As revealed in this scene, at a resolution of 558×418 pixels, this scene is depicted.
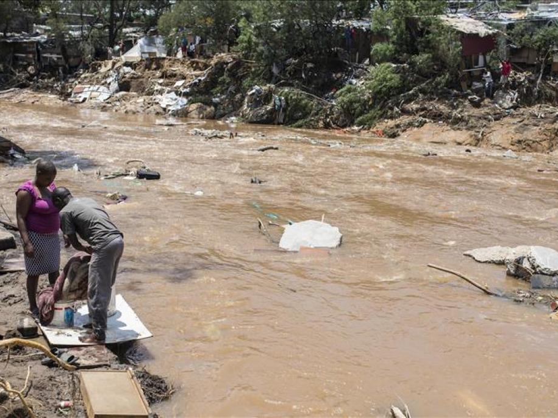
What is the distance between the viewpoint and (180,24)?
103 feet

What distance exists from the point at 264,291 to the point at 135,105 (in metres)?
23.8

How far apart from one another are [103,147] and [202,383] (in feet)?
45.6

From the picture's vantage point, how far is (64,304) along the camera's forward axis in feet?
17.9

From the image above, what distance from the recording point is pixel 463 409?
16.6 feet

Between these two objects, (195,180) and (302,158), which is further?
(302,158)

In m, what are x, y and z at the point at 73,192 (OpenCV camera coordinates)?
(-3.78, -0.31, 12.02)

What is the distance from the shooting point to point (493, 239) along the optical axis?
9944 mm

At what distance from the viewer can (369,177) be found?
14.9m

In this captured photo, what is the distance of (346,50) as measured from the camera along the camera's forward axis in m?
27.7

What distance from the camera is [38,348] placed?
14.7ft

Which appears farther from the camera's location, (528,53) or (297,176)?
(528,53)

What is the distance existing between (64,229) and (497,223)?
7924 mm

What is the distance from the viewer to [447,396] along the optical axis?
5.23 meters

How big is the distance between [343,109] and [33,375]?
2070 cm

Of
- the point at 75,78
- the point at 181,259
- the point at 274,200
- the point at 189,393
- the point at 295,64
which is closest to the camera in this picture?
the point at 189,393

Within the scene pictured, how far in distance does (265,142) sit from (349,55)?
9582 mm

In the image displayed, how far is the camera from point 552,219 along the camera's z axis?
11.3 metres

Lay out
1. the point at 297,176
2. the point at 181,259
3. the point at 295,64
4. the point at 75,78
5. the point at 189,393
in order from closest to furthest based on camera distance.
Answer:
the point at 189,393
the point at 181,259
the point at 297,176
the point at 295,64
the point at 75,78

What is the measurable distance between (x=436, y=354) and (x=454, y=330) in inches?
24.8

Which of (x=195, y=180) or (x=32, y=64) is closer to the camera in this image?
(x=195, y=180)

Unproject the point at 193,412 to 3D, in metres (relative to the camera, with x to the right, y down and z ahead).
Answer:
(-0.65, 1.54, 4.88)

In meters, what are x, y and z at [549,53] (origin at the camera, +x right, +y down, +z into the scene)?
(9.66, -5.54, 22.38)
